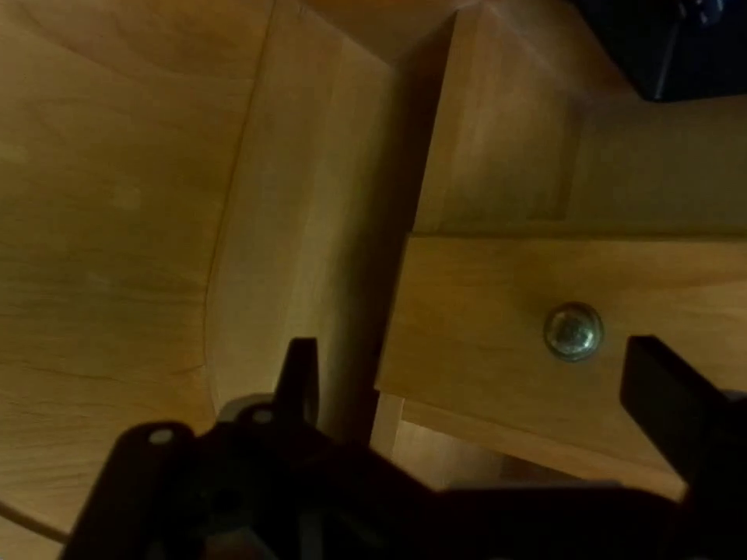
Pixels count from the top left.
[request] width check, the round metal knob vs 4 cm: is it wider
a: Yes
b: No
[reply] b
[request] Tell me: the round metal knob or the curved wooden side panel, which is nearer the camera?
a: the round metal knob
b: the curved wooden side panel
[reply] a
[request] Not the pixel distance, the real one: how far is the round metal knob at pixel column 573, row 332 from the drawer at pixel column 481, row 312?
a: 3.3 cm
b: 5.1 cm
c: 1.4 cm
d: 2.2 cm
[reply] b
